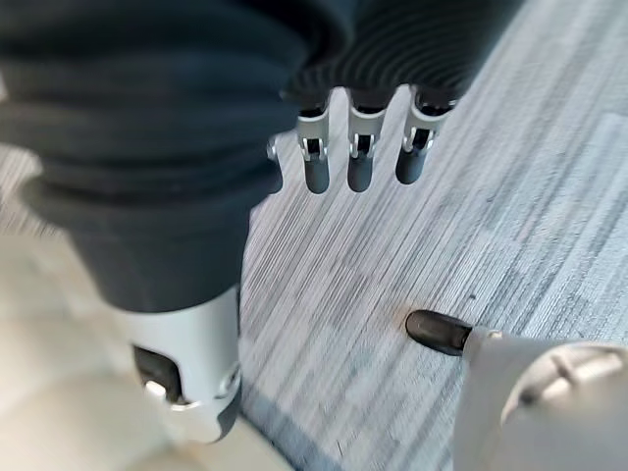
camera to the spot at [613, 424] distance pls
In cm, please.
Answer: 19.2
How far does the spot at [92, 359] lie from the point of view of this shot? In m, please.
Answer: 0.521
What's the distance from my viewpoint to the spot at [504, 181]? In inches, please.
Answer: 22.0
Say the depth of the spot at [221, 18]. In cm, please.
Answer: 3.9
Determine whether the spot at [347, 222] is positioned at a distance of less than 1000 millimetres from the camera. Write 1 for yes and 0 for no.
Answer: 1
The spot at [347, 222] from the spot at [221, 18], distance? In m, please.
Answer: 0.622
